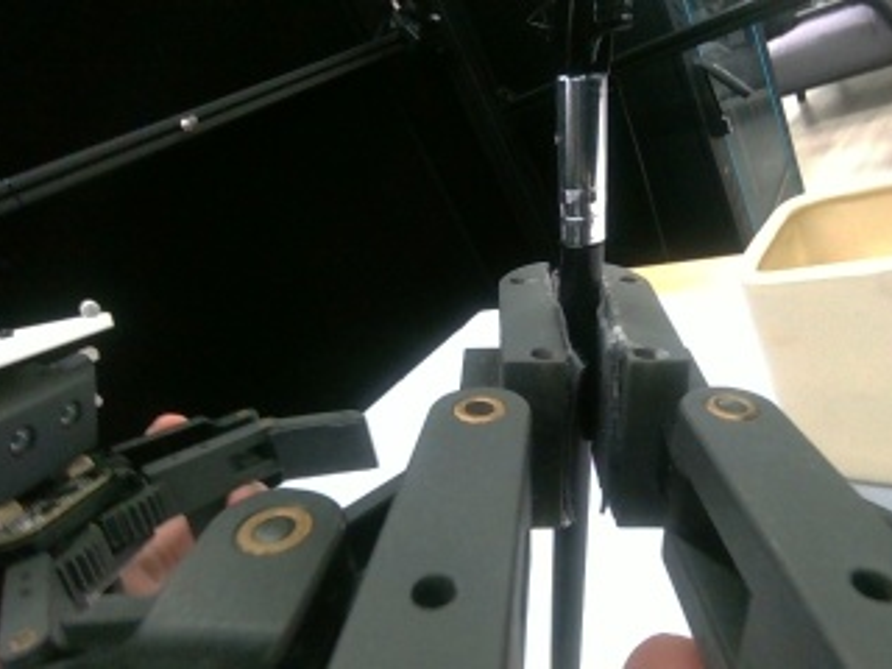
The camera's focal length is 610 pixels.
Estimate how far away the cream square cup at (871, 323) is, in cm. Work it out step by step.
Actual span ≈ 12.6 cm
Endpoints: (864, 181), (880, 479)
Span in the image = √((880 − 864)² + (479 − 181)²) = 298 px
Distance from the camera = focal length × actual span / span in the image = 610 × 12.6 / 298 = 25.8 cm
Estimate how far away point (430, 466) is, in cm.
6.4
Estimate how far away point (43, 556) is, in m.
0.17
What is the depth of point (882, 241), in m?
0.27
